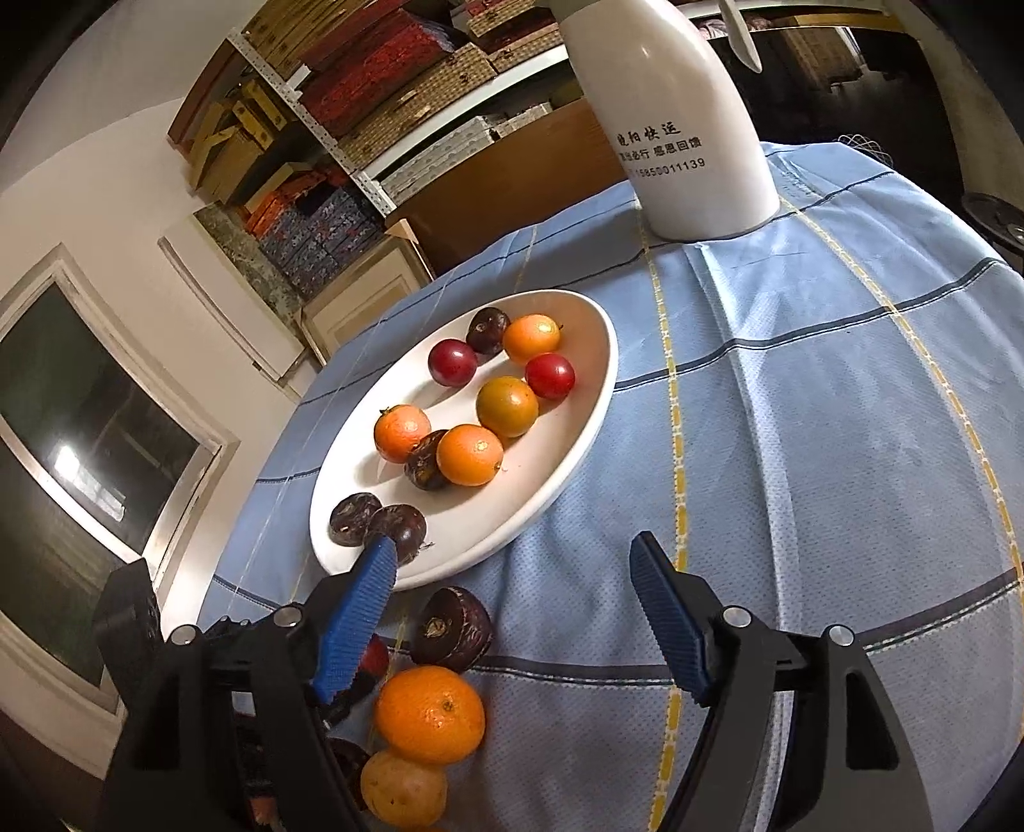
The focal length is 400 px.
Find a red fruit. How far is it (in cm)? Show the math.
Position in the image: (549, 374)
Edges: (533, 358), (568, 393)
Span in the image = √((568 − 533)² + (393 − 358)²) = 49 px
Real span ≈ 3.0 cm
Distance from the camera = focal length × real span ÷ span in the image = 400 × 3.0 ÷ 49 = 24.5 cm
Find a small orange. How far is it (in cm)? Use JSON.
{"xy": [428, 712], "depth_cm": 12.4}
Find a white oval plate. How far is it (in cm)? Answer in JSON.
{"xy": [471, 524], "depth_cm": 21.7}
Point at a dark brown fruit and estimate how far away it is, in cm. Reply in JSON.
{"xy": [453, 637], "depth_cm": 16.2}
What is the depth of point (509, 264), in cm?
49.8
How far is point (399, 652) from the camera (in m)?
0.194
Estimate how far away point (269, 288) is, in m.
1.332
